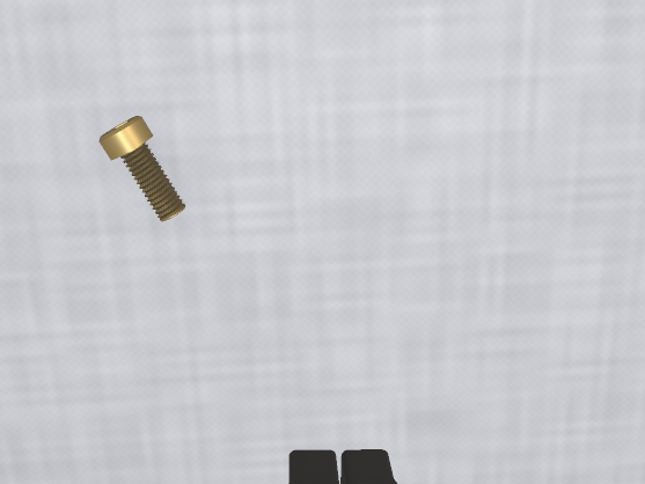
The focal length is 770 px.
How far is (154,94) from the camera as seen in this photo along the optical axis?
197 mm

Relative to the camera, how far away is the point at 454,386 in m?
0.230

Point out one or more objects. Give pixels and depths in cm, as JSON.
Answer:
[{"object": "bolt", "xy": [143, 165], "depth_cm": 19.3}]

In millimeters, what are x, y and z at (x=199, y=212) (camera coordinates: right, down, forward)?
(-33, -8, 208)

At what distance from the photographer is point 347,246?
0.213 meters

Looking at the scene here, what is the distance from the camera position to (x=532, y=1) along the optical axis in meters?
0.195

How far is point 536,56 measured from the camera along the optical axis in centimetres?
20.0

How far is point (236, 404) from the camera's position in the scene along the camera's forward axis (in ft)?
0.746

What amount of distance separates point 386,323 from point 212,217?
0.191ft

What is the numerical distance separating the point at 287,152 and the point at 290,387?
70 mm

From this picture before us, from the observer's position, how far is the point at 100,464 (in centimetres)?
23.1

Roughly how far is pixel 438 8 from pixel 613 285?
9.3 cm

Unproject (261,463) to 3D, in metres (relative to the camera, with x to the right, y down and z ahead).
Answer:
(-0.019, 0.067, 0.234)

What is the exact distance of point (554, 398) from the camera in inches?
9.18

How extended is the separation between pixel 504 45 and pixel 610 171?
46mm
